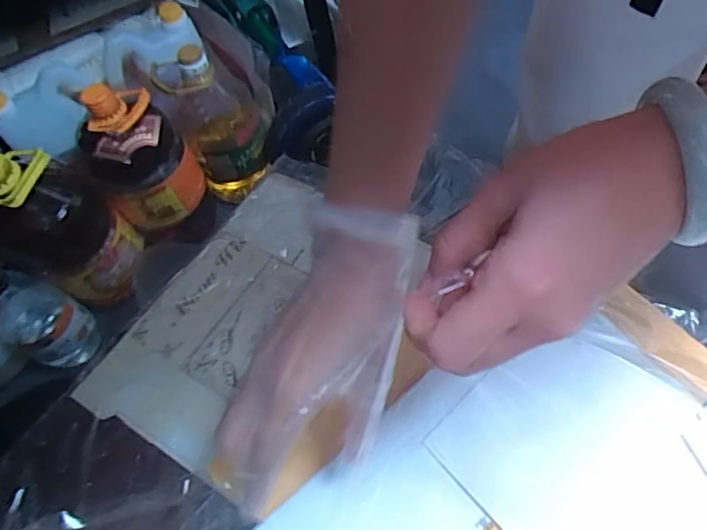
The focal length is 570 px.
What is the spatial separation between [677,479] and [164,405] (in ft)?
1.28

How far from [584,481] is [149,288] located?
708 mm

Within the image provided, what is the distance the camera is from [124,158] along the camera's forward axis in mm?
1014

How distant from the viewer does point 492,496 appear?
0.37 m

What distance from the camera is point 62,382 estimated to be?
1.25 metres

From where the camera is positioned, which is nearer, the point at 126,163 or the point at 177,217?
the point at 126,163

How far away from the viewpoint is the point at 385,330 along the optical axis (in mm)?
294

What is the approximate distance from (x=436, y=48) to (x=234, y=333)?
29.6 cm

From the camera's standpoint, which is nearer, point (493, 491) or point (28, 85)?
point (493, 491)

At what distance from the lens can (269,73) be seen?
1107mm

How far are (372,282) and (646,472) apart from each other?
255mm

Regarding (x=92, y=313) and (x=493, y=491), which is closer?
(x=493, y=491)

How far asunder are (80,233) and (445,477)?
912mm

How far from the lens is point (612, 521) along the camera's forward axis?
37.4cm

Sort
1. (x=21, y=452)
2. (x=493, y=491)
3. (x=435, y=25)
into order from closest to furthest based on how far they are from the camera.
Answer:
1. (x=435, y=25)
2. (x=493, y=491)
3. (x=21, y=452)

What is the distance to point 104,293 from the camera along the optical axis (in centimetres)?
120.8

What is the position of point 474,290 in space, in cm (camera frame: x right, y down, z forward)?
(4.2, 0.9, 19.6)

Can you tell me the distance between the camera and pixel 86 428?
47.6cm

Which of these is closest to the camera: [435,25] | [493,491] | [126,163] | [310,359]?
[310,359]

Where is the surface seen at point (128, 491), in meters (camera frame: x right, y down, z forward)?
(-0.175, 0.177, 0.455)

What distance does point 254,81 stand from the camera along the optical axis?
116.5 cm

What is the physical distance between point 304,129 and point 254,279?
668 mm

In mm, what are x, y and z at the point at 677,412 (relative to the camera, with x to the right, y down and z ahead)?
(235, 107, 397)
